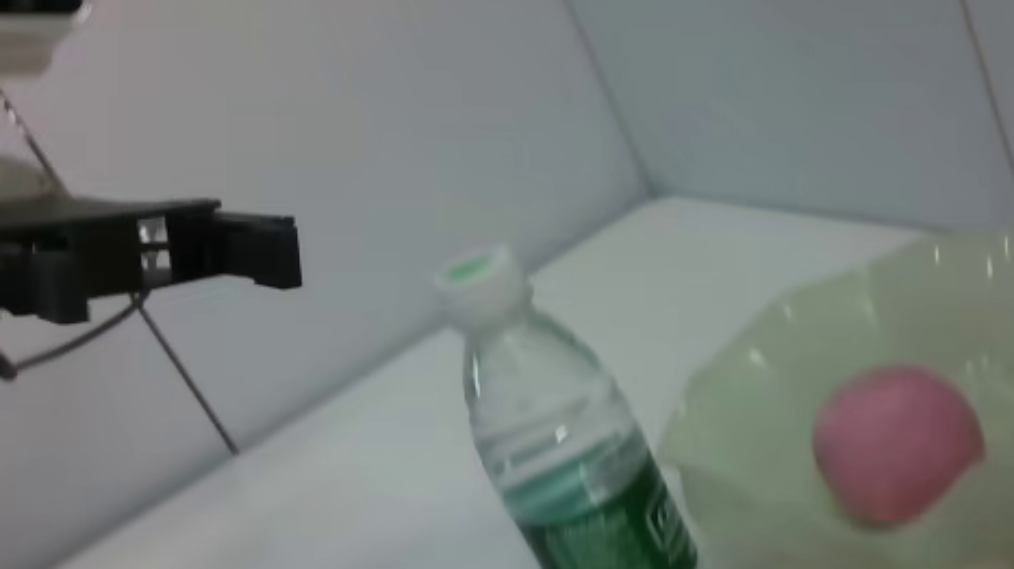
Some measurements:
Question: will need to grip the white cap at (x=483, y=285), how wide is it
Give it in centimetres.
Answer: Best guess: 3.0 cm.

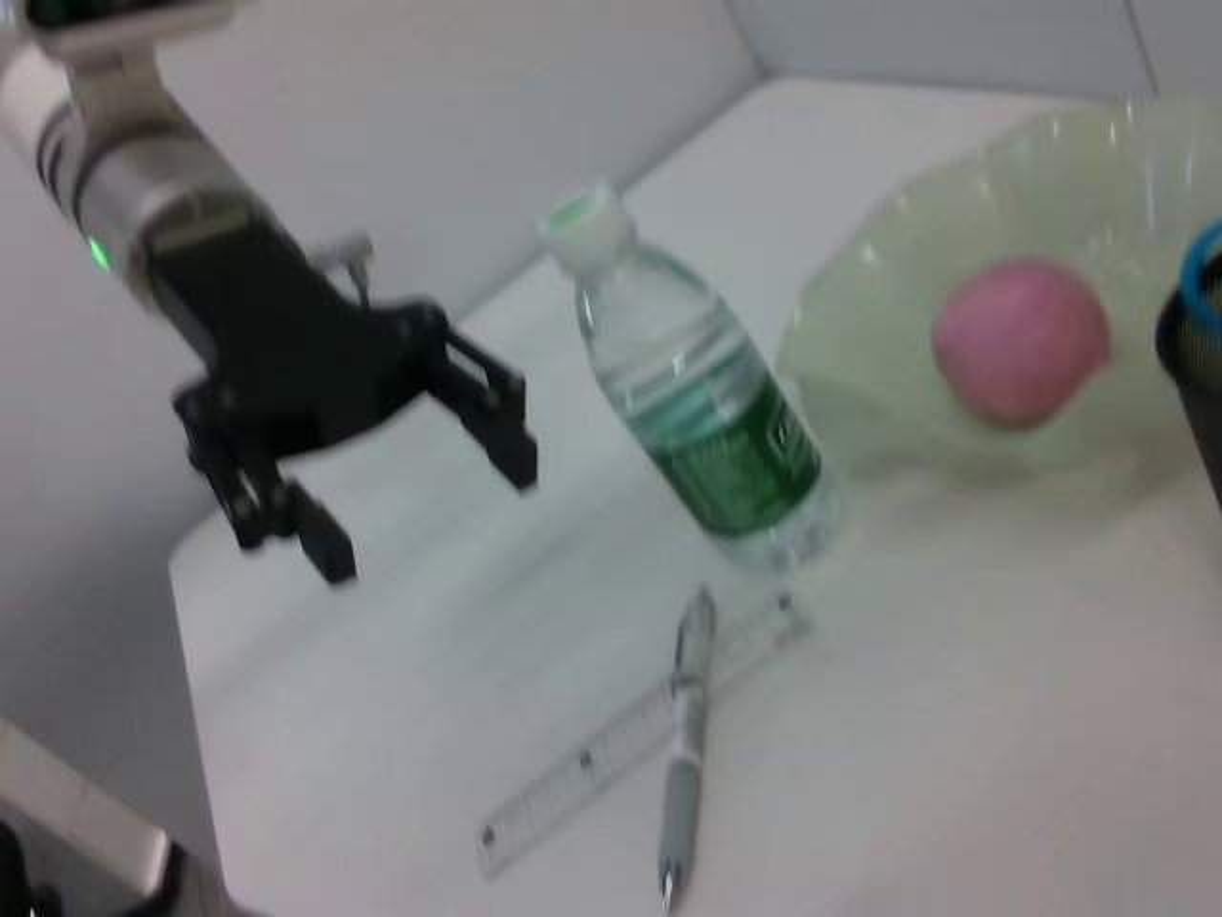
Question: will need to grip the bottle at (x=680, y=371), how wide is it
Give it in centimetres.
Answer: Best guess: 5.8 cm.

